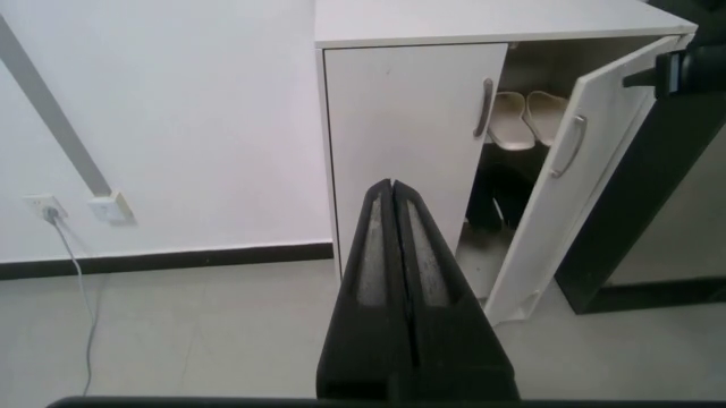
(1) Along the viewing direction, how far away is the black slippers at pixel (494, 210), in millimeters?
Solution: 721 millimeters or so.
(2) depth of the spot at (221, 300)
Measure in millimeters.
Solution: Estimated at 931 millimeters.
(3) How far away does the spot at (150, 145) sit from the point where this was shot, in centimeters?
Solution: About 74.0 centimeters from the camera.
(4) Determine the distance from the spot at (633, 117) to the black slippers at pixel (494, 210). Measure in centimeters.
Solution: approx 27.6 centimeters
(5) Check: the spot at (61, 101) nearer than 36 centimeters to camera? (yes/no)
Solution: no
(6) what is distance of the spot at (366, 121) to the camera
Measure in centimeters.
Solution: Depth: 46.2 centimeters.
